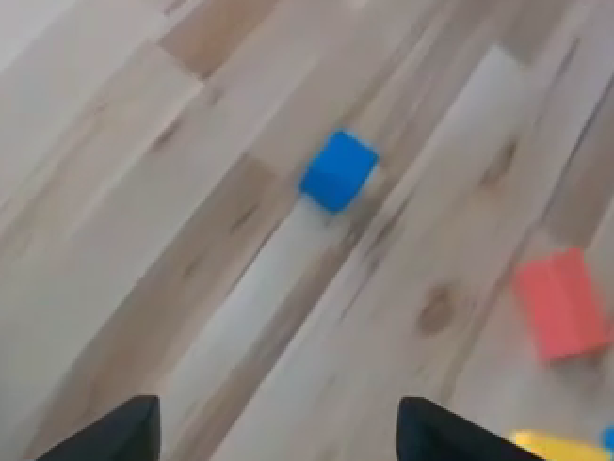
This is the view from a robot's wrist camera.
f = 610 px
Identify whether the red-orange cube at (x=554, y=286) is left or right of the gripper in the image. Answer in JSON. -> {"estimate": "right"}
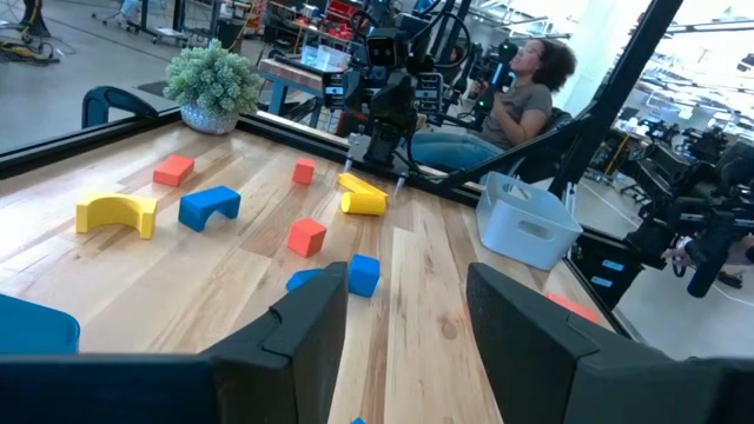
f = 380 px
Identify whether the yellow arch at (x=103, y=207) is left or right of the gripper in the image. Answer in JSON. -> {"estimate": "left"}
